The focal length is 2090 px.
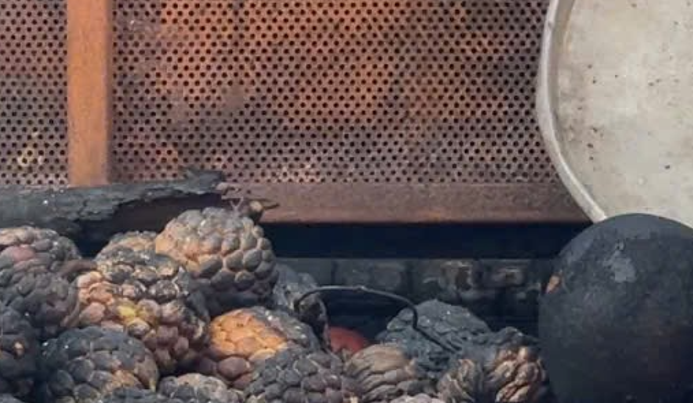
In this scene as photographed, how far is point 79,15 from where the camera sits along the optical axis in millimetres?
6425

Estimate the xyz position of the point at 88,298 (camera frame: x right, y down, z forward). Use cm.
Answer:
(-64, 24, 524)

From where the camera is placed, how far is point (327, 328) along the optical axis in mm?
5820

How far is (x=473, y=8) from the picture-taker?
6.43 m

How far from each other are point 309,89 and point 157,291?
55.4 inches

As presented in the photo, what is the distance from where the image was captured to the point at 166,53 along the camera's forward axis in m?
6.50

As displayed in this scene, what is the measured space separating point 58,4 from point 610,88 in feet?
5.70

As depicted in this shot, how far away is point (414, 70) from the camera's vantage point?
6457 millimetres

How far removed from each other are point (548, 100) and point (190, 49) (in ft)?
3.90

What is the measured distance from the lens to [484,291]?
20.3 feet

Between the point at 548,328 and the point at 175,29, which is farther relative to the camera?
the point at 175,29

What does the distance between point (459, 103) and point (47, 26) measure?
4.26ft

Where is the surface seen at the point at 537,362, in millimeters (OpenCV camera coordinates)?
(495, 418, 5398)

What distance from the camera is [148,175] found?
6.50 metres

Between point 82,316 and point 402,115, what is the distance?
159 centimetres

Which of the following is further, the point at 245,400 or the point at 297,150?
the point at 297,150

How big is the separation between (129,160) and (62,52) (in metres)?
0.40

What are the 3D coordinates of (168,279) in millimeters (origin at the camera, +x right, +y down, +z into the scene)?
(-446, 196, 5289)

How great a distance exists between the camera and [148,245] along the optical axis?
5.57 meters

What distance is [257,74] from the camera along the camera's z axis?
649 centimetres

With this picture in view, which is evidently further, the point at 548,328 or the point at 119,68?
the point at 119,68
